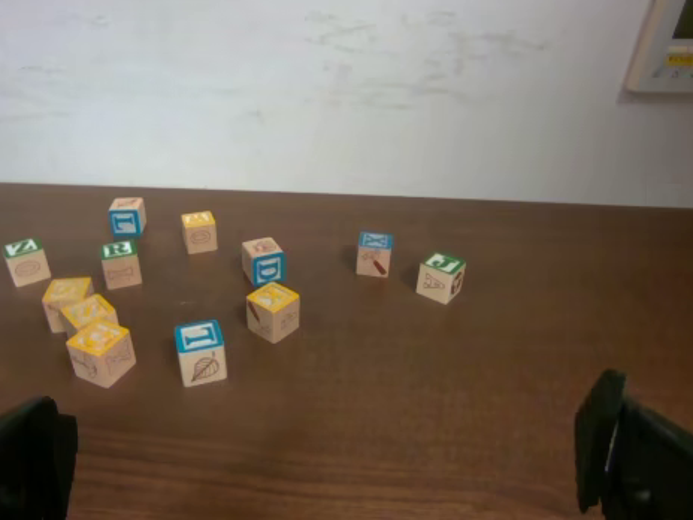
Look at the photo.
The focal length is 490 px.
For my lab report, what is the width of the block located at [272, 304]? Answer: about 4.0 cm
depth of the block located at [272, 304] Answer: about 36.4 cm
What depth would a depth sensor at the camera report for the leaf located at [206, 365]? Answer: about 32.9 cm
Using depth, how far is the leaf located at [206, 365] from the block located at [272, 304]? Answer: about 6.7 cm
